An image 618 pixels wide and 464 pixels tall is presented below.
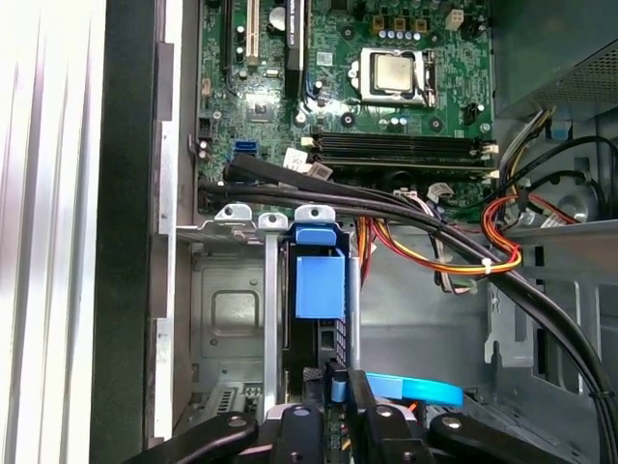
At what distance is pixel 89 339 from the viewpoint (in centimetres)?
29.9

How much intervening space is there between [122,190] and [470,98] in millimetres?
294

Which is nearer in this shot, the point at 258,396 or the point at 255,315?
the point at 258,396

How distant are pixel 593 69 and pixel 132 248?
29.8cm

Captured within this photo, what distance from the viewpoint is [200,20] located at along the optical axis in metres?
0.304

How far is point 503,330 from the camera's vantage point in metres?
0.270

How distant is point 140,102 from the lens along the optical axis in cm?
14.1

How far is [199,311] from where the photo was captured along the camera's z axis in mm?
303

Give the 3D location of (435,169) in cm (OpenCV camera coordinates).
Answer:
(9.4, -5.0, 28.5)

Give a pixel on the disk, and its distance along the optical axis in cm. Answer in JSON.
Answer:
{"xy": [318, 280], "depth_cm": 16.2}

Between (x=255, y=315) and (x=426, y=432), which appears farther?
(x=255, y=315)

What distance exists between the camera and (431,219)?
0.249 m

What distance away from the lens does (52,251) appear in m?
0.301

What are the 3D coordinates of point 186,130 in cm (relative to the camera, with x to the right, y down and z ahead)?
(-8.6, -7.5, 26.6)

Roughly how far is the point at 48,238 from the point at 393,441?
313mm

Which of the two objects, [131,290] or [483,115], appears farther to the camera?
[483,115]

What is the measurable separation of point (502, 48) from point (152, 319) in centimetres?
34.8

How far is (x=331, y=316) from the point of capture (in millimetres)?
161
